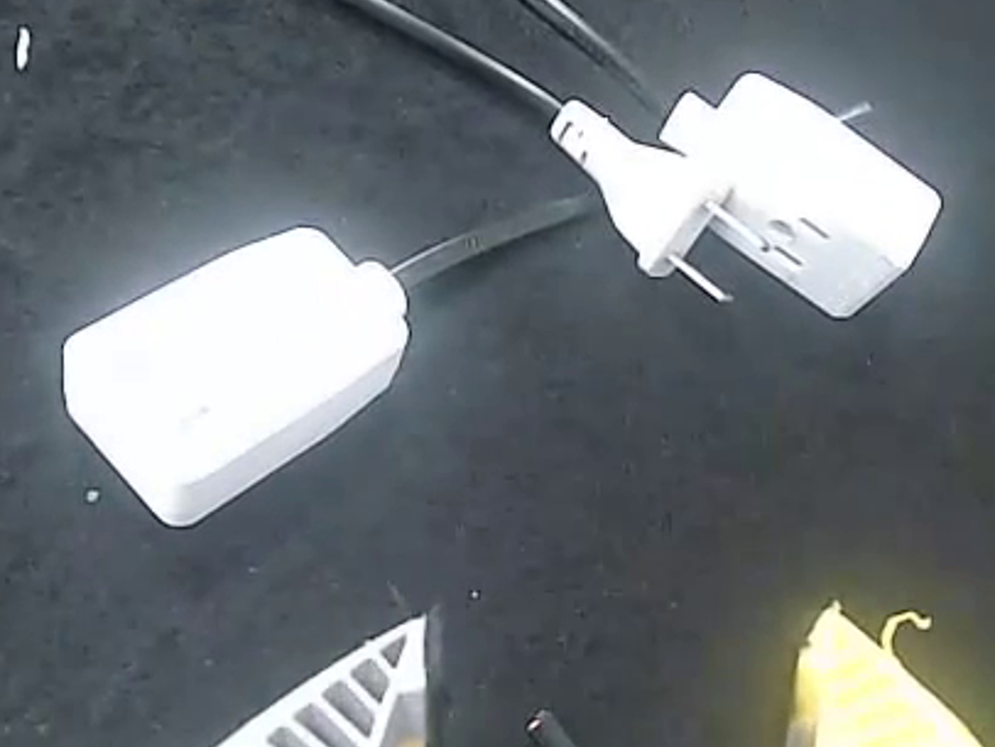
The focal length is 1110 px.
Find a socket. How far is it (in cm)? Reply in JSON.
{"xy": [238, 373], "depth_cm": 17.3}
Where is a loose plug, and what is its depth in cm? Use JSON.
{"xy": [635, 184], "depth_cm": 21.9}
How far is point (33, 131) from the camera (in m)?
0.200
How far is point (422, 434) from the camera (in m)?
0.199
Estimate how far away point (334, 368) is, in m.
0.179
